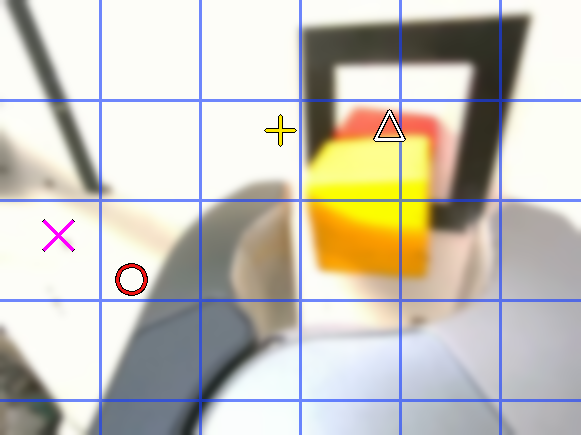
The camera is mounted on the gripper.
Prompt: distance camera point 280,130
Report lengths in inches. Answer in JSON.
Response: {"value_in": 7.9}

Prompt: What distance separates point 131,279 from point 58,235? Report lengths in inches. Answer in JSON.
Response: {"value_in": 3.2}

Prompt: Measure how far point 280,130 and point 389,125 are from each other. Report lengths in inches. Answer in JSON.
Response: {"value_in": 2.5}

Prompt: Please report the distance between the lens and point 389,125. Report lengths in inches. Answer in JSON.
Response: {"value_in": 6.6}

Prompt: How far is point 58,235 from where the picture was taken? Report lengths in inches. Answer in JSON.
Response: {"value_in": 13.1}

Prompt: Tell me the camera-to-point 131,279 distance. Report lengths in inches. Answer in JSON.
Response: {"value_in": 13.0}

